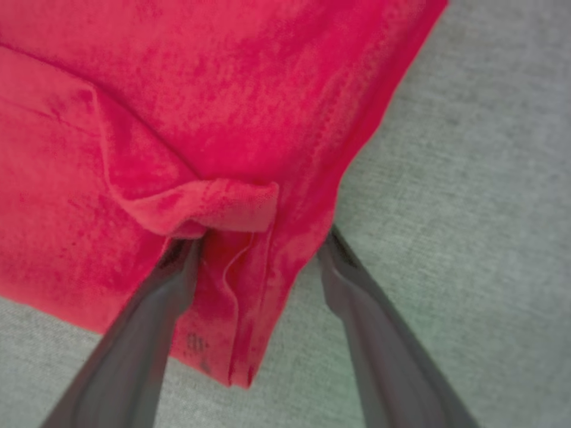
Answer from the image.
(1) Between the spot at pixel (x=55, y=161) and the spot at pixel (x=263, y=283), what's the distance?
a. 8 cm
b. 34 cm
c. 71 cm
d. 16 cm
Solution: a. 8 cm
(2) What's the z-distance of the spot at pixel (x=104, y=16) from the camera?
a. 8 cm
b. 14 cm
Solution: a. 8 cm
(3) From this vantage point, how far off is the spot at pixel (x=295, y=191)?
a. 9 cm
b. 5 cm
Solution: a. 9 cm
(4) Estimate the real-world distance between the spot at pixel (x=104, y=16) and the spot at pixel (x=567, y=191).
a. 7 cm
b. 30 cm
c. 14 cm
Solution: c. 14 cm
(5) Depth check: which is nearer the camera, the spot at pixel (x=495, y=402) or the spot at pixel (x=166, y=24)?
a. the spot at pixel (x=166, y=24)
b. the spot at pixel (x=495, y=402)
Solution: a. the spot at pixel (x=166, y=24)
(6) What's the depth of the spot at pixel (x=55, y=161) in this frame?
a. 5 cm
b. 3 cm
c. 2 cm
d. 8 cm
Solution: d. 8 cm
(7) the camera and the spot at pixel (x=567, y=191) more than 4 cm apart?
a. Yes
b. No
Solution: a. Yes
